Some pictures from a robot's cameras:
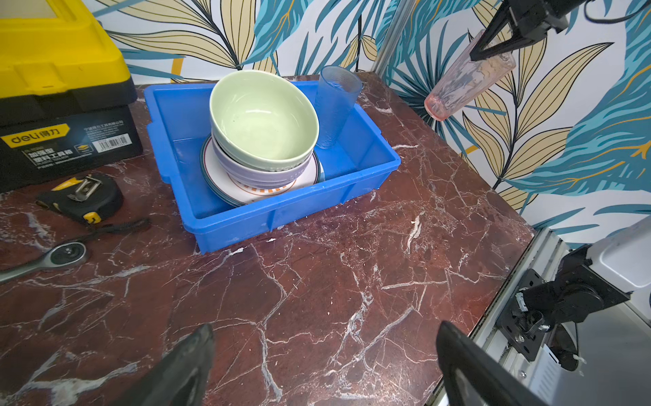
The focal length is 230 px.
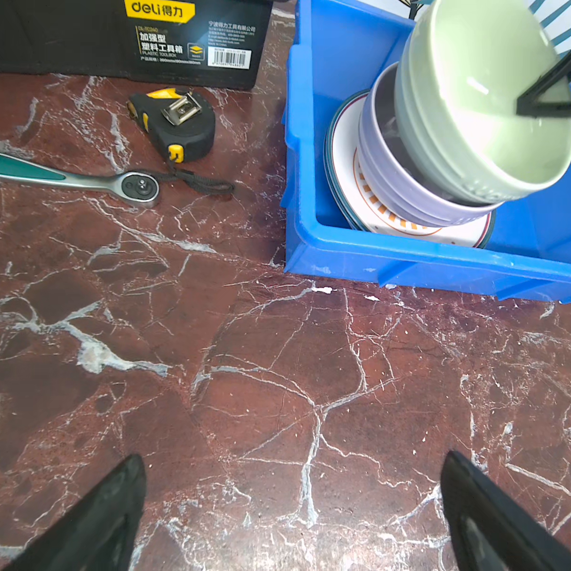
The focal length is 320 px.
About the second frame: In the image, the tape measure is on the left.
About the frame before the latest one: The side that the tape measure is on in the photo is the left.
